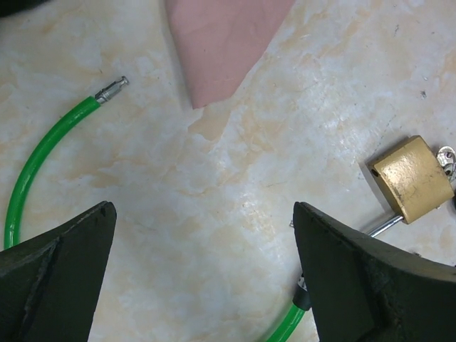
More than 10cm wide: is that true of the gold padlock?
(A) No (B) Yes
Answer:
(A) No
